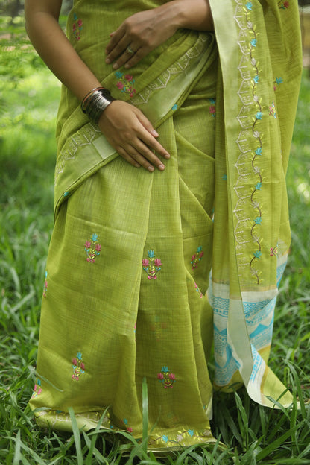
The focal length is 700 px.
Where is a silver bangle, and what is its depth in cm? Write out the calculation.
Pixel: (96, 103)
Endpoints: (88, 116), (106, 90)
Size in pixels = √((106 − 88)² + (116 − 90)²) = 32 px
Real size ≈ 6.3 cm
Distance from the camera = focal length × real size / size in pixels = 700 × 6.3 / 32 = 137.8 cm
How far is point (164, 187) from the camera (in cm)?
140.8
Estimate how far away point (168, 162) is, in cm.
140.8
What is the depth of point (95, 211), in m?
1.411
